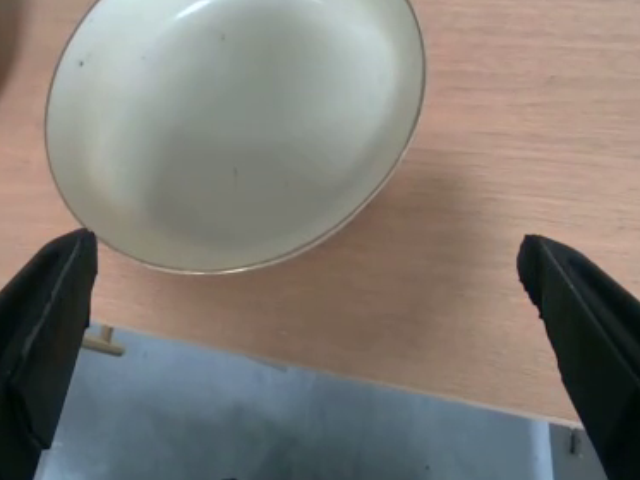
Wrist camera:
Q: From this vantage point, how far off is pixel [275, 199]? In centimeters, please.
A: 24.1 cm
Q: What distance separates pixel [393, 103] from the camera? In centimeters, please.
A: 24.0 cm
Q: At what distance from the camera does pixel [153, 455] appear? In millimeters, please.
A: 920 mm
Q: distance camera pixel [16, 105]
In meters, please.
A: 0.275 m
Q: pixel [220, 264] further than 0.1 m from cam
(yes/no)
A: Yes
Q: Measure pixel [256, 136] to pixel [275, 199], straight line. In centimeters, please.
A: 3.4 cm
